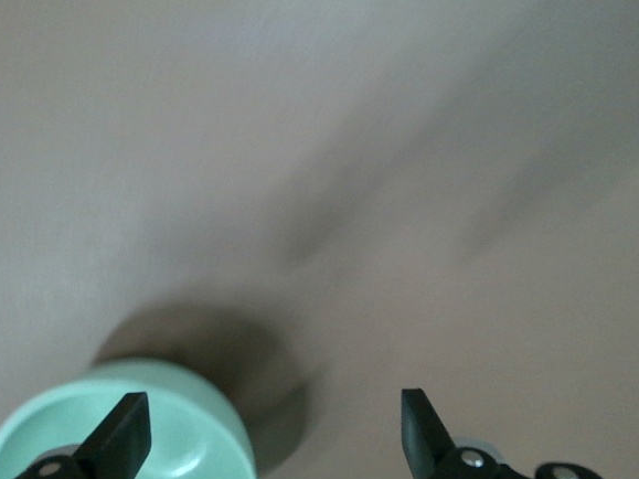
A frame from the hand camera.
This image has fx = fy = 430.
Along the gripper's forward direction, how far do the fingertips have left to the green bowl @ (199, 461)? Roughly 7.6 cm.
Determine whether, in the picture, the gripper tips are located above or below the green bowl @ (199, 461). The gripper tips appear above the green bowl @ (199, 461) in the picture.
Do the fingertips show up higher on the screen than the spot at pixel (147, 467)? Yes.
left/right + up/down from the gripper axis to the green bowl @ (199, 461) The gripper should go 5.1 cm left and 7.9 cm down.
